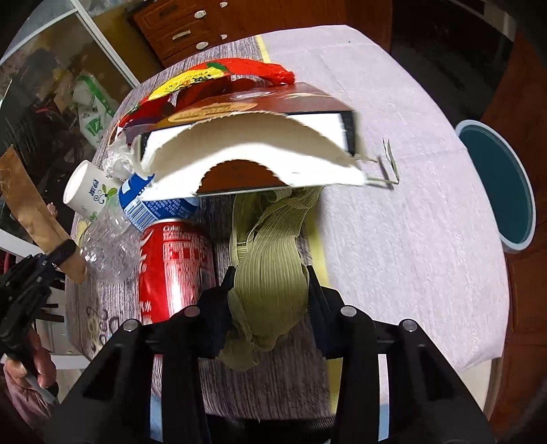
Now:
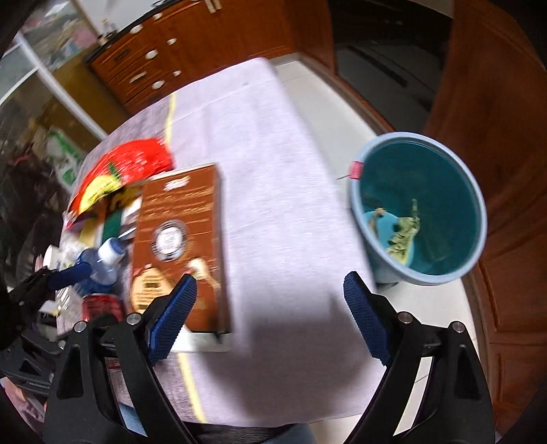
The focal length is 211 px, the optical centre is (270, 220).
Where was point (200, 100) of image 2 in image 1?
[300, 44]
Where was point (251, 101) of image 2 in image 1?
[364, 56]
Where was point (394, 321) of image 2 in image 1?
on the gripper
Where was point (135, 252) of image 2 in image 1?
hidden
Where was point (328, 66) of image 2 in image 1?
hidden
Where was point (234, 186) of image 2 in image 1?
[379, 118]
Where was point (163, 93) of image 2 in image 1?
hidden
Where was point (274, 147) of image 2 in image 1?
[406, 98]
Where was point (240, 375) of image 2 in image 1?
hidden
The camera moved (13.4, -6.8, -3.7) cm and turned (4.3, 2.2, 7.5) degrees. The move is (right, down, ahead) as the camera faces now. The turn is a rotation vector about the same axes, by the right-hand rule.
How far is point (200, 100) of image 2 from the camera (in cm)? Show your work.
In image 1: (300, 44)
Lens distortion: too large to triangulate
Estimated depth ≈ 33.2 cm
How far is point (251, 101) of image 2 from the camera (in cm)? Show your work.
In image 1: (364, 56)
Lens distortion: too large to triangulate
Estimated depth ≈ 29.0 cm
